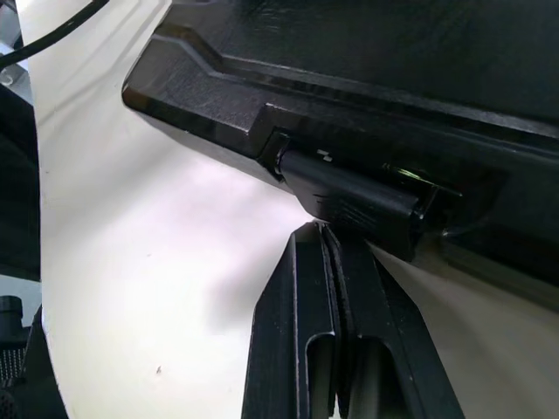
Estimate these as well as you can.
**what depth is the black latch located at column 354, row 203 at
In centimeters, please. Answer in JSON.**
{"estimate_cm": 6.8}

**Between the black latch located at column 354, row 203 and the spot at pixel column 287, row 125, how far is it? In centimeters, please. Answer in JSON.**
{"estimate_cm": 2.2}

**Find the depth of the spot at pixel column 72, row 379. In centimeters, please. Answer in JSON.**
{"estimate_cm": 11.8}

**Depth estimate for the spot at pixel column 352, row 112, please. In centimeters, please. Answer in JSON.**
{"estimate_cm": 6.8}

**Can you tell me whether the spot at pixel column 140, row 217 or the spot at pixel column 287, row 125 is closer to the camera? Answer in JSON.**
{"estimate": "spot at pixel column 287, row 125"}

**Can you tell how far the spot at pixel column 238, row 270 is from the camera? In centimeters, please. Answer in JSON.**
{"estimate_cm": 10.7}

